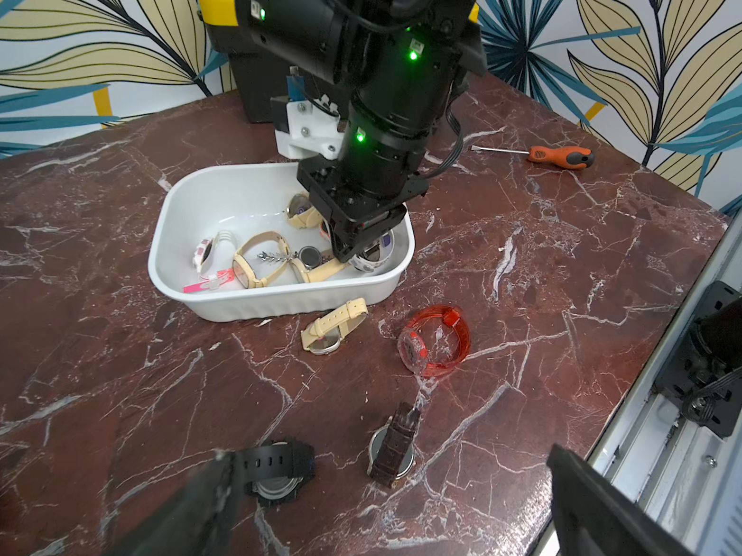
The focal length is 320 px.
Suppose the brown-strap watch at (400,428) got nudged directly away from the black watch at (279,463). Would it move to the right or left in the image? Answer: right
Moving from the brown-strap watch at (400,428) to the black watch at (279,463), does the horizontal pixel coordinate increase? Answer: no
